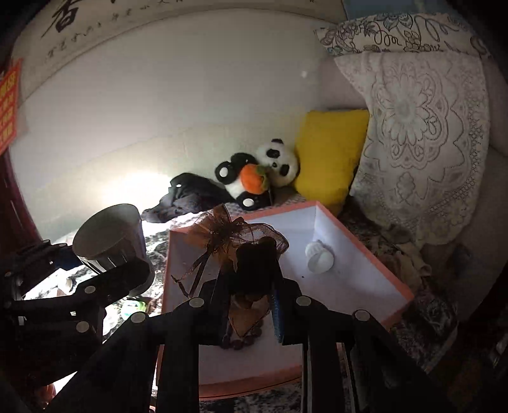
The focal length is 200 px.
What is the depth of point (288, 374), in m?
0.15
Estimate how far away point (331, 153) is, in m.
0.55
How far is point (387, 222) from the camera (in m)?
0.47
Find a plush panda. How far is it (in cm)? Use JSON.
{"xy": [274, 155], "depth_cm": 66.9}
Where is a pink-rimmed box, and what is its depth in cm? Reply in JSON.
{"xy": [357, 281], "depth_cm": 30.0}
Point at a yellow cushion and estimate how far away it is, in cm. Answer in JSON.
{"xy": [330, 141], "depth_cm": 56.0}
